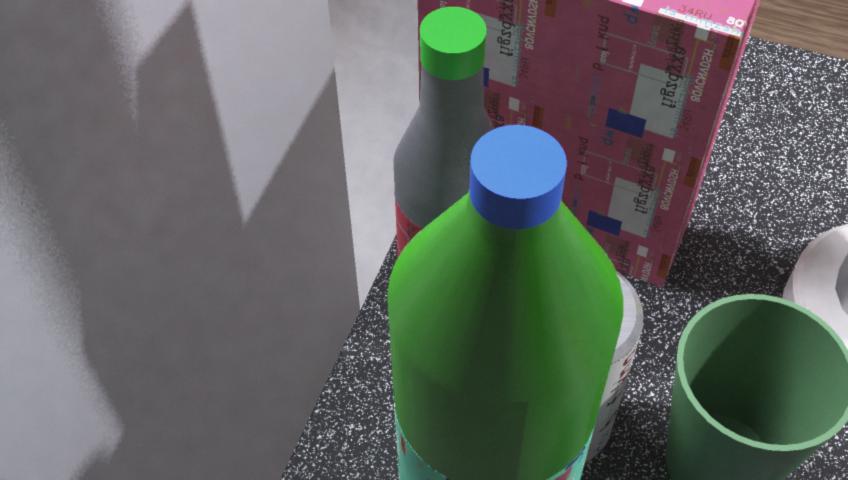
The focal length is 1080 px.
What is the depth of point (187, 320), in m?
0.861
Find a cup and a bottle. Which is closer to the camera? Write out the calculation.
Cup: pixel (754, 390), depth ≈ 59.8 cm
Bottle: pixel (502, 324), depth ≈ 36.2 cm
Depths: 36.2 < 59.8
Closer: bottle
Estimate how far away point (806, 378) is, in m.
0.562
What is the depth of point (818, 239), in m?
0.660
